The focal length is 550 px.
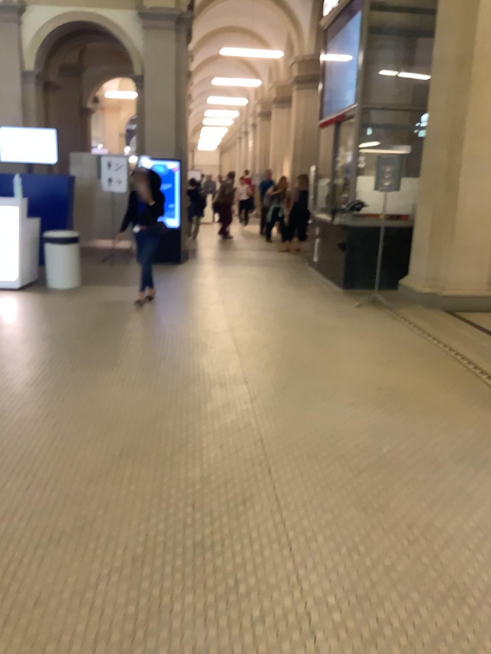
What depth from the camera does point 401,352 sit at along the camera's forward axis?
488 cm

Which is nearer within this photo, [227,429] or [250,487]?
[250,487]

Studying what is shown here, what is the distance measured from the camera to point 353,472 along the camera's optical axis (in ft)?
9.39

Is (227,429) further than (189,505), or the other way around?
(227,429)

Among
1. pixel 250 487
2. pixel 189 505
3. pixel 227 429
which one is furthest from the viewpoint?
pixel 227 429

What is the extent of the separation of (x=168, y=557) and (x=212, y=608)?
1.07ft

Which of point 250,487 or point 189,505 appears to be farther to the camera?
point 250,487

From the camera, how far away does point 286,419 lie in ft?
11.4

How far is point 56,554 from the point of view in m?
2.16

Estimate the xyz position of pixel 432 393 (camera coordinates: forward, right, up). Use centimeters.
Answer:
(402, 137, -54)

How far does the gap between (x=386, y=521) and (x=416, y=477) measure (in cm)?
47

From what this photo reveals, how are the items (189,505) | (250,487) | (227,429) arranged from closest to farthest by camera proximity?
1. (189,505)
2. (250,487)
3. (227,429)

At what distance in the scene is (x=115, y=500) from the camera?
8.30ft

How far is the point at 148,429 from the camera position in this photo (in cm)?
327

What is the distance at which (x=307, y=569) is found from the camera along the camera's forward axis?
2.12 meters

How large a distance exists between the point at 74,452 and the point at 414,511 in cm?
176

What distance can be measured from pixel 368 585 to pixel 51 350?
3.33 m

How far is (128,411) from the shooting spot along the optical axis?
3.50m

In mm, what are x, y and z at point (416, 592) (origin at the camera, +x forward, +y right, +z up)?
(2029, 637, -1009)

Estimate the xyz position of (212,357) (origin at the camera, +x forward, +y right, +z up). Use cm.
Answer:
(452, -27, -31)

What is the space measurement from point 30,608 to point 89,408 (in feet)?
5.59

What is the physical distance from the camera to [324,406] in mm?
3711

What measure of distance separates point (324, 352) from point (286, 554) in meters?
2.71
